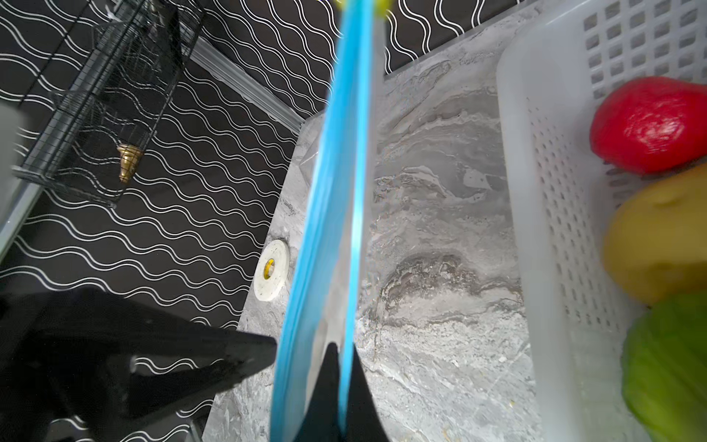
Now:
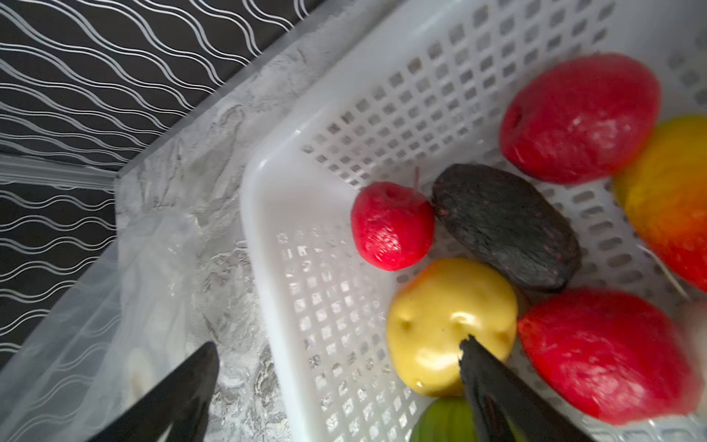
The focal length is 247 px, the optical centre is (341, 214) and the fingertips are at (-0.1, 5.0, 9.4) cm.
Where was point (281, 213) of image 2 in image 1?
[533, 80]
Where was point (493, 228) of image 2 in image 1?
out of view
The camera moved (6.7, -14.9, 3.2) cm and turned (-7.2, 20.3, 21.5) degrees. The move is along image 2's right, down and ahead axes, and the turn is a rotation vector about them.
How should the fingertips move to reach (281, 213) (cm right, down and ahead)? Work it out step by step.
In image 1: (533, 80)
Lens distortion: small
With the camera's turn undone = (533, 80) rotated by (7.2, -20.3, -21.5) degrees = (372, 19)
Parallax in y = 19 - 213 = -194 px
Pixels from centre = 19 - 214 = -195 px
Depth = (focal length · move down - pixels from centre · move ahead) / parallax = (247 · (-14.9) - (-195) · 3.2) / (-194) = (-3680.3 - (-624)) / (-194) = -3056.3 / (-194) = 15.8 cm
Right of the camera = (x - centre x) · depth / focal length = (281 - 341) · 15.8 / 247 = -3.8 cm
Down from the camera = (y - centre y) · depth / focal length = (213 - 214) · 15.8 / 247 = -0.1 cm
From the fingertips = (right, down, depth) - fingertips = (-3.8, -0.1, 15.8) - (-0.1, 5.0, 9.4) = (-3.7, -5.1, 6.4) cm
Between the fingers? no
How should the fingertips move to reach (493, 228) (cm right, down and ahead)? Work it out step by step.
In image 1: out of view, so can't triangulate
Depth by eye ≈ 13.5 cm
Right of the camera = (x - centre x) · depth / focal length = (493 - 341) · 13.5 / 247 = 8.3 cm
Down from the camera = (y - centre y) · depth / focal length = (228 - 214) · 13.5 / 247 = 0.8 cm
From the fingertips = (right, down, depth) - fingertips = (8.3, 0.8, 13.5) - (-0.1, 5.0, 9.4) = (8.4, -4.2, 4.1) cm
Between the fingers? no
